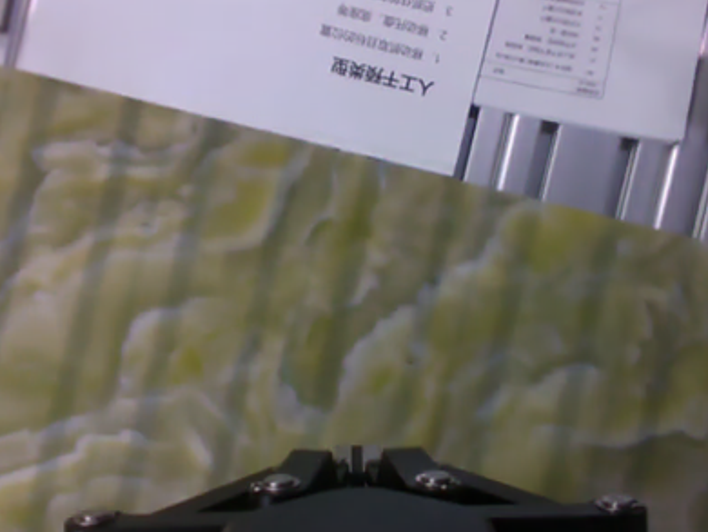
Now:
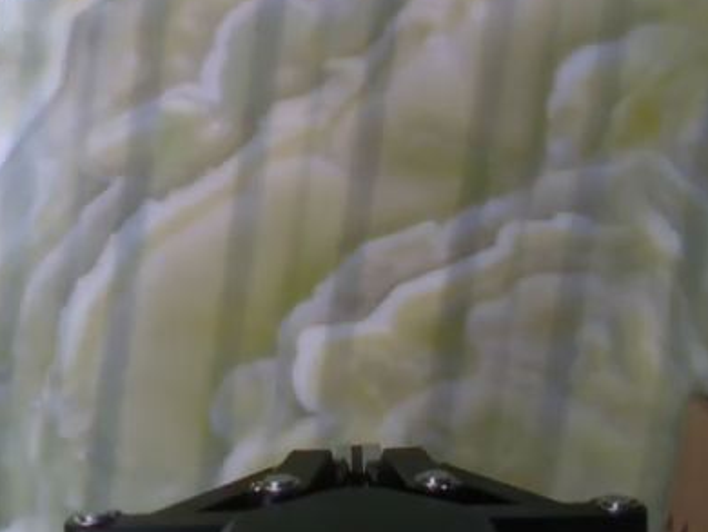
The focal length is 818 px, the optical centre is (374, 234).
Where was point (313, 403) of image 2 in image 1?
out of view
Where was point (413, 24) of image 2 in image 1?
[25, 283]
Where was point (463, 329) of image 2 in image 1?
[48, 512]
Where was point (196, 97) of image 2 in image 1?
out of view
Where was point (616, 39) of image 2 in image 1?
[176, 305]
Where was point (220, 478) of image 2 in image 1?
out of view
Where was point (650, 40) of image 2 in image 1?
[200, 308]
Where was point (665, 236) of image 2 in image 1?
[204, 451]
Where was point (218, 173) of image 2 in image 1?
out of view
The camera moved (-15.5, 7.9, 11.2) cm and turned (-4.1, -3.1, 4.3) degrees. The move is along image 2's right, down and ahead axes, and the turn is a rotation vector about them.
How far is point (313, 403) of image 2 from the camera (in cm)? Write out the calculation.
Match in image 1: out of view, so can't triangulate
Estimated depth ~ 29.5 cm
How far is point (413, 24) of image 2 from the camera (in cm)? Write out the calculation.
Match in image 1: (25, 283)
Lens distortion: small
Corrected for the turn = (25, 283) rotated by (4.1, 3.1, -4.3) degrees = (79, 248)
Parallax in x = 79 - 413 = -334 px
Pixels from centre = 79 - 374 = -295 px
Depth = (focal length * move right - pixels from centre * move ahead) / parallax = (818 * (-15.5) - (-295) * 11.2) / (-334) = (-12679 - (-3304)) / (-334) = -9375 / (-334) = 28.1 cm
